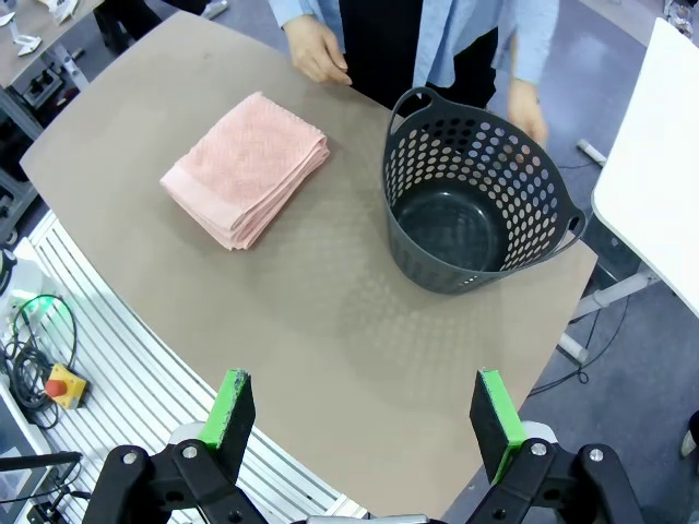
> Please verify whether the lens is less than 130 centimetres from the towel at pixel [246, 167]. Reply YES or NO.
YES.
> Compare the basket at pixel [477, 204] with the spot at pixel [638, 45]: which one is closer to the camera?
The basket at pixel [477, 204].
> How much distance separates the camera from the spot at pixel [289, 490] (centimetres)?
Approximately 65.9 centimetres.
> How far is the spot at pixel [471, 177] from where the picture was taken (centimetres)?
Approximately 62.5 centimetres.
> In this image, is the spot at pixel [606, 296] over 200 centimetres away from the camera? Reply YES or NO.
NO.
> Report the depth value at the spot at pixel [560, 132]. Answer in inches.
Approximately 70.2 inches.
